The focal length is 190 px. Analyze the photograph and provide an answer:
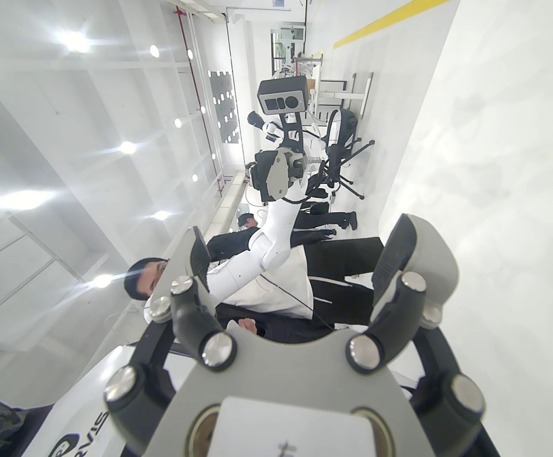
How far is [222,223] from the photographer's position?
5960mm

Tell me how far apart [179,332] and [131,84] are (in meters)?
5.61

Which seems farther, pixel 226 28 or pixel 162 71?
pixel 226 28

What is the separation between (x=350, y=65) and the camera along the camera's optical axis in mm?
2903

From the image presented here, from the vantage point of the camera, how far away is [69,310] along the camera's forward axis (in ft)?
9.83

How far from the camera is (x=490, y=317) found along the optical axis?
0.859ft

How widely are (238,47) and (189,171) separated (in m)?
3.97

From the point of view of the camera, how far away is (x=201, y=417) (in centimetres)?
4.8

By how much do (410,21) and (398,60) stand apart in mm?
247

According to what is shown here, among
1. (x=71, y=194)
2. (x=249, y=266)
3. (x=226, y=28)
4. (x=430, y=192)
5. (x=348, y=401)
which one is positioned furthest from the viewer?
(x=226, y=28)

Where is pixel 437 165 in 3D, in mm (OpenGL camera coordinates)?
(272, 90, -363)

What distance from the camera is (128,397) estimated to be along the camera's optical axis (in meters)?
0.05

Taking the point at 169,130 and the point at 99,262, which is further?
the point at 169,130

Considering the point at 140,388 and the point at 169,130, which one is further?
the point at 169,130

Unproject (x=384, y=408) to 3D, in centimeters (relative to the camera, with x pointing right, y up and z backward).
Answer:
(2.3, -4.8, -4.8)

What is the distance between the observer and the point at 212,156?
659.2 cm

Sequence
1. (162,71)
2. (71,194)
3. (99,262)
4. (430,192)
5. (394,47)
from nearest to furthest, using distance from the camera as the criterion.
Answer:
1. (430,192)
2. (394,47)
3. (71,194)
4. (99,262)
5. (162,71)

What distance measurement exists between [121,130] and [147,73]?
152.8cm

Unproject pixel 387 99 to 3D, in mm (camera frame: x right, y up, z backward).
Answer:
(916, 1106, -1859)

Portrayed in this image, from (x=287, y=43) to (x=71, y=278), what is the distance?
23.884ft

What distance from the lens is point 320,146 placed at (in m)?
3.00

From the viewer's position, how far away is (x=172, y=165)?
485.6cm

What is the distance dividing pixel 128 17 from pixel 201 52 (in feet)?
7.69
